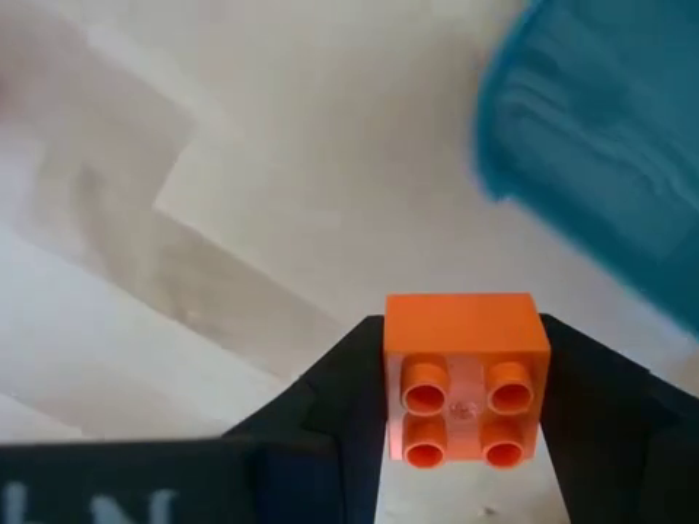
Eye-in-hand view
To place the grey-blue bin near (685, 160) at the square four-studded orange block near (465, 376), the robot would have to move it horizontally to the left in the image.
the depth move for the square four-studded orange block near (465, 376) to reach the grey-blue bin near (685, 160), relative to the camera, is farther
The answer for where the grey-blue bin near (685, 160) is vertically in the image relative to the square four-studded orange block near (465, 376) is up.
